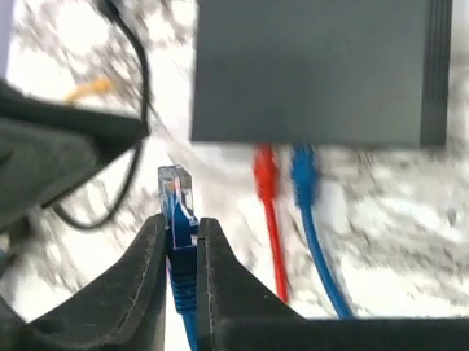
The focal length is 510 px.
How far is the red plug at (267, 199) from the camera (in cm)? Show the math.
Real size ≈ 8.2 cm
Opposite edges: (263, 145), (275, 279)
Apparent size = √((275 − 263)² + (279 − 145)²) = 135 px
Depth = focal length × real size / apparent size = 510 × 8.2 / 135 = 31.0 cm
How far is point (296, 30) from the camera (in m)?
0.27
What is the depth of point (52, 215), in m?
0.55
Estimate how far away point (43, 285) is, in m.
0.57
